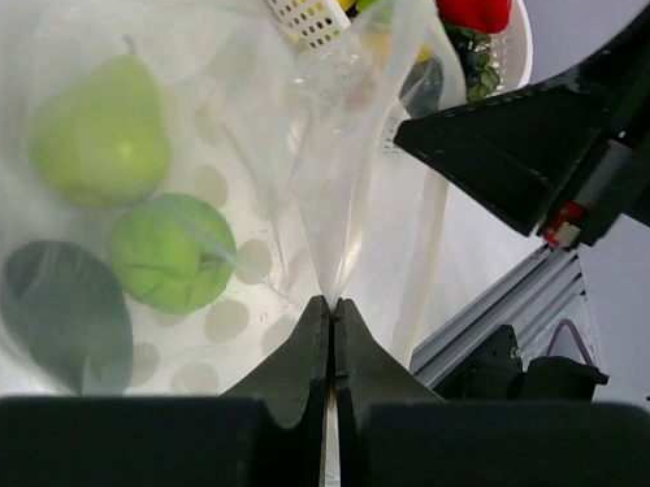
### Tell me how wide the pale green pear-like fruit at <99, 143> is. Report lengths in millimeters. A rough figure will do. Reply in plain English.
The pale green pear-like fruit at <99, 143> has a width of 89 millimeters.

### Depth estimate for the dark green avocado at <64, 313>, please. Report lengths in millimeters. A rough figure will do. Reply in plain English.
The depth of the dark green avocado at <64, 313> is 307 millimeters.

